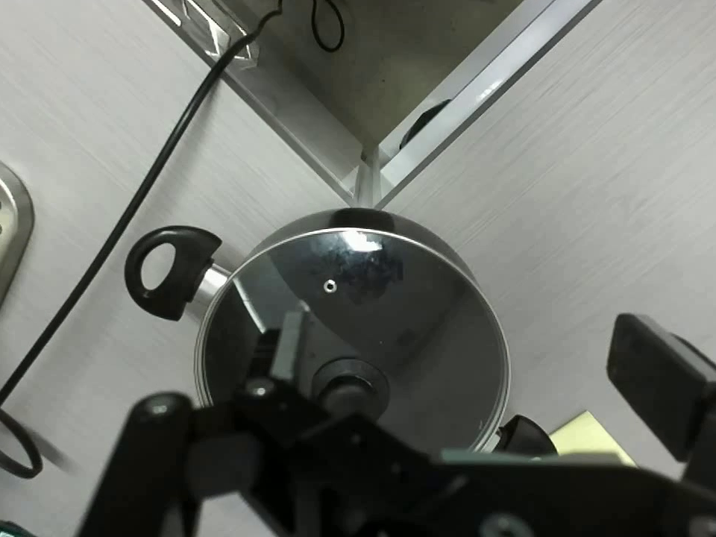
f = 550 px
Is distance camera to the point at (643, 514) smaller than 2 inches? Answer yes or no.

No.

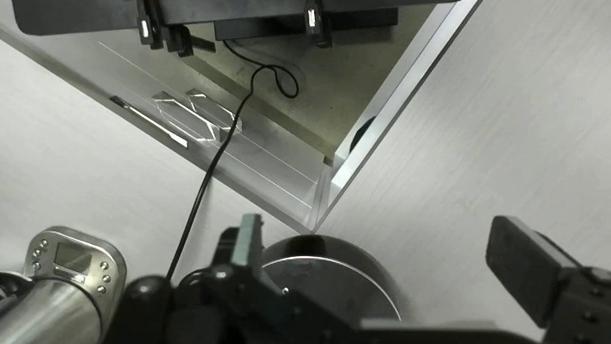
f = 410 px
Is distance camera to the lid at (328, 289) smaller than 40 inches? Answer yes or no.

Yes.

